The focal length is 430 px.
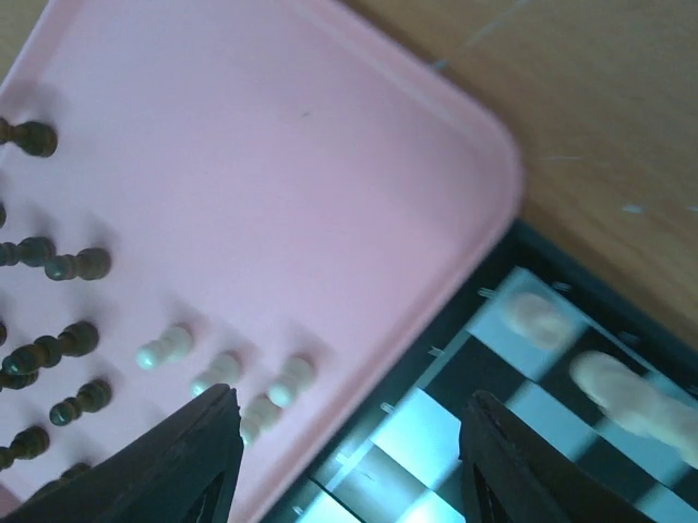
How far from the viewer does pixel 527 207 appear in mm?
179

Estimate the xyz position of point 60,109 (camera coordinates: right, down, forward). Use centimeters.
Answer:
(-14.2, -7.4, 20.7)

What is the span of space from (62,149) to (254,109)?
0.332 feet

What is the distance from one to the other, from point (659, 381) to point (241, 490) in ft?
0.622

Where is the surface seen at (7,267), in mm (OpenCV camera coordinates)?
(-178, 3, 220)

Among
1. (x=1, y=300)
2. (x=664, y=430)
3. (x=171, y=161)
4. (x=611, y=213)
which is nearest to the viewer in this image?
(x=664, y=430)

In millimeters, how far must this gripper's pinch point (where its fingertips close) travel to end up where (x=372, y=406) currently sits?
91

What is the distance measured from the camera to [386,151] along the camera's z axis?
18.4 cm

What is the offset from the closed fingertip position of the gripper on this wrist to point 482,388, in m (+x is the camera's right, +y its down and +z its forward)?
(0.053, 0.018, 0.078)

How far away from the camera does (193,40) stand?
0.633ft

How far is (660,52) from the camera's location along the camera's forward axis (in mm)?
166

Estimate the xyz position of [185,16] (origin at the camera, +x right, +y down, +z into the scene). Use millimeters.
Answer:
(-75, -111, 193)

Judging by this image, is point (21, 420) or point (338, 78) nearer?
point (338, 78)

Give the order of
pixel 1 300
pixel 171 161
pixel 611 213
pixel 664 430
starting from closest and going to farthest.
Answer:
pixel 664 430 < pixel 611 213 < pixel 171 161 < pixel 1 300

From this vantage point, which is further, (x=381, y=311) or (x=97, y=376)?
(x=97, y=376)

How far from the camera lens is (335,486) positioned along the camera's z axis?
187 millimetres

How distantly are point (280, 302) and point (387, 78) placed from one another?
0.357 feet

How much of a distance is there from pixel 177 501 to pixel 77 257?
0.170 metres

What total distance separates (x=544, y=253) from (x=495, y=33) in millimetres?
93

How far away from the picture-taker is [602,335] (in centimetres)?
16.3

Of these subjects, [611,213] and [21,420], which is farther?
[21,420]

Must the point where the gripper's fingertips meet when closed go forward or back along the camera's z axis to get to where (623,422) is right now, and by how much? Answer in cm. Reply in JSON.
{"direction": "forward", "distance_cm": 3.7}

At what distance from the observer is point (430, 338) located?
0.175 metres

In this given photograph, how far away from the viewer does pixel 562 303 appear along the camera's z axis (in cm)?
16.5

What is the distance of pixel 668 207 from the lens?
170 mm

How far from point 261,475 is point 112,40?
0.220 metres

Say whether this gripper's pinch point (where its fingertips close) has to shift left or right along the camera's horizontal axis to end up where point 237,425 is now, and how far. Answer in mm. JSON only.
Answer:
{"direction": "left", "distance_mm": 25}
